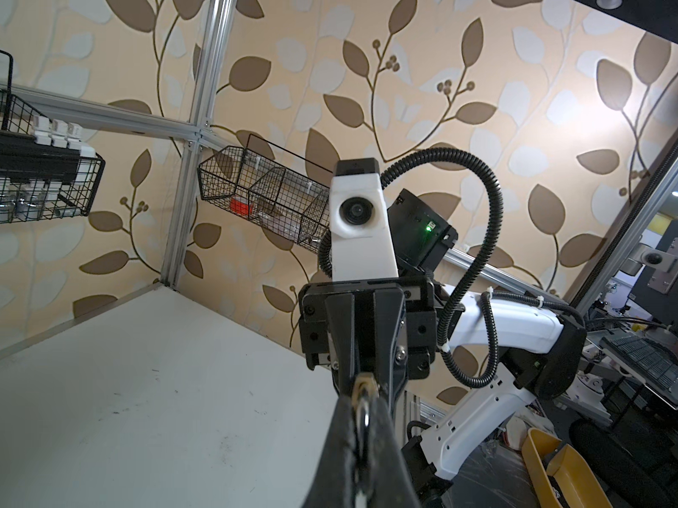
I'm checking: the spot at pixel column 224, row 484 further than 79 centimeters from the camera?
no
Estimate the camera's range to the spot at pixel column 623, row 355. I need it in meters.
roughly 0.534 meters
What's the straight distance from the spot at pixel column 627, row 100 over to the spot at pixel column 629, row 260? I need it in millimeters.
roughly 315 millimeters
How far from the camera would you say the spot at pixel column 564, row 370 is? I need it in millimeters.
roughly 385 millimeters
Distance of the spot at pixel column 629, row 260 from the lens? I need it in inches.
roughly 22.2 inches
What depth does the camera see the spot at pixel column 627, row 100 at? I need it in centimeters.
roughly 52.5 centimeters
